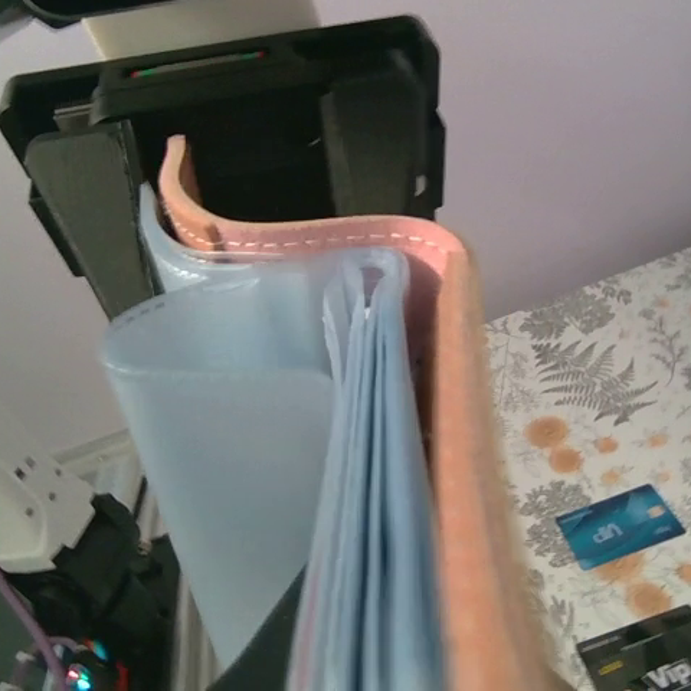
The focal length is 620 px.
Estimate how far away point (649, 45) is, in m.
0.661
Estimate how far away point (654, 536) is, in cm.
47.3
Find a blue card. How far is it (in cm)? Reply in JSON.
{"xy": [625, 524], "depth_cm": 48.9}
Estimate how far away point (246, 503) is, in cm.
11.0
